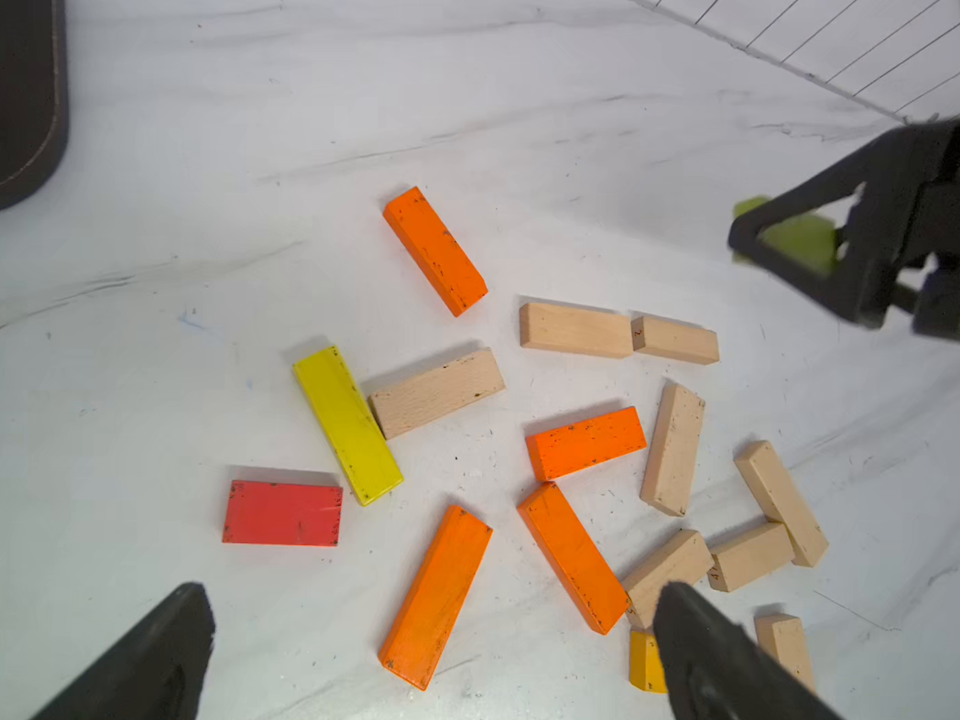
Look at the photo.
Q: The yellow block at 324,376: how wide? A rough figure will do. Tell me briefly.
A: In reality, the yellow block at 324,376 is 0.03 m wide.
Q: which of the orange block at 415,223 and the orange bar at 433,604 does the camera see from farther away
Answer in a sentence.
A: In this photo, of the orange block at 415,223 and the orange bar at 433,604, the more distant one is the orange block.
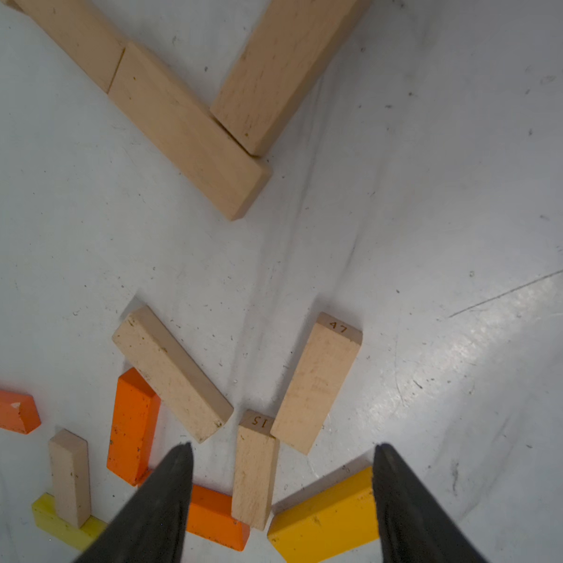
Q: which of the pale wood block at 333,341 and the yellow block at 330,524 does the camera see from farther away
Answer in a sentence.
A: In this photo, of the pale wood block at 333,341 and the yellow block at 330,524, the more distant one is the yellow block.
